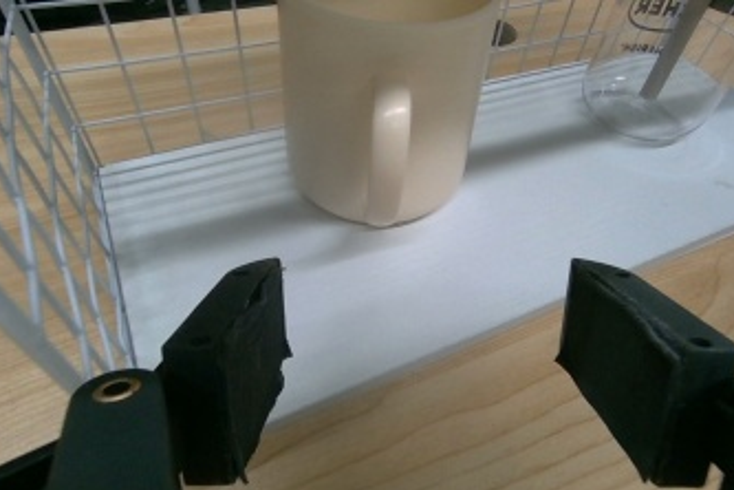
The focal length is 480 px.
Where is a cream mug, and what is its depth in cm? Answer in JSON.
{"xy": [384, 58], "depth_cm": 15.2}
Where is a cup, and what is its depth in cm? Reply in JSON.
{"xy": [679, 45], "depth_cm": 22.5}
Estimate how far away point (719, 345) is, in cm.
6.7
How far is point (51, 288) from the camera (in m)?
0.202
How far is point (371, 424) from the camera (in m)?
0.177
